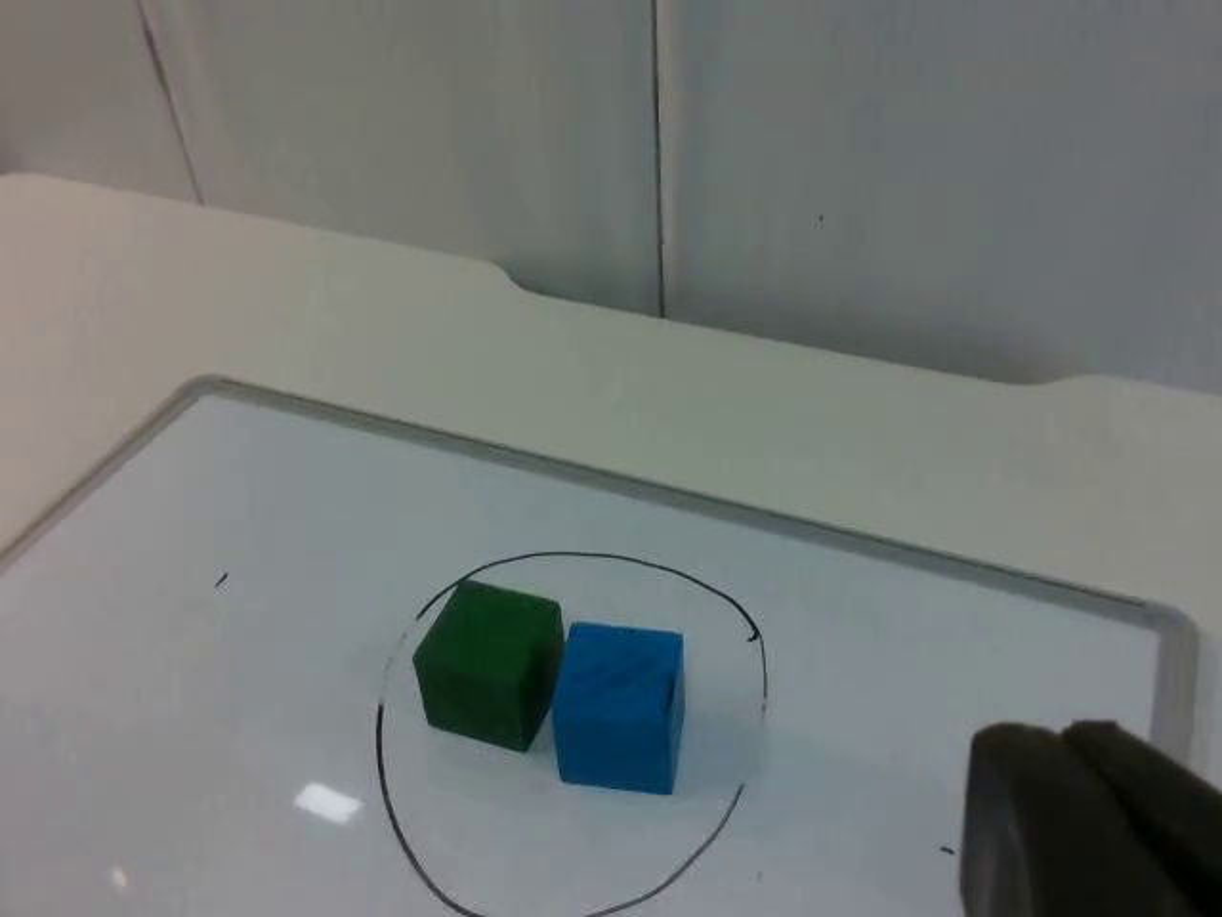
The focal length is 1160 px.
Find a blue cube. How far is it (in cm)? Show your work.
Location: (617, 702)
Edges: (609, 786), (627, 626)
Apparent span = √((627 - 609)² + (786 - 626)²) = 161 px
Physical span ≈ 6.8 cm
Depth = focal length · physical span / apparent span = 1160 · 6.8 / 161 = 49.0 cm
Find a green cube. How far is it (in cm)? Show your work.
Location: (485, 660)
Edges: (466, 736), (505, 591)
Apparent span = √((505 - 466)² + (736 - 591)²) = 150 px
Physical span ≈ 6.6 cm
Depth = focal length · physical span / apparent span = 1160 · 6.6 / 150 = 51.0 cm
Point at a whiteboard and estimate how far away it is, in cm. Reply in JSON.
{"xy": [210, 629], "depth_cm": 58.2}
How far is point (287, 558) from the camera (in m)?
0.618
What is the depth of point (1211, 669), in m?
0.537
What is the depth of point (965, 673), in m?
0.538
